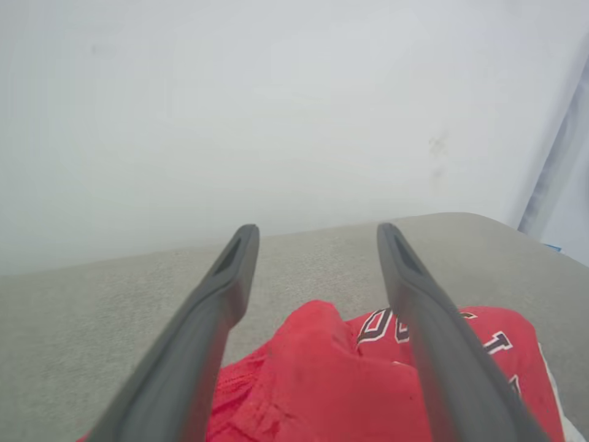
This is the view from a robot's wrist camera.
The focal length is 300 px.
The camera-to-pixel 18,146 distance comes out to 48 cm.
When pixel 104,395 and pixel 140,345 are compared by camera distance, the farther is pixel 140,345.
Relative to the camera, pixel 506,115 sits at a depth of 81 cm.
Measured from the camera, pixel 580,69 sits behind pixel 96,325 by 55 cm.
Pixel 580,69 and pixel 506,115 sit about 37 cm from each other.
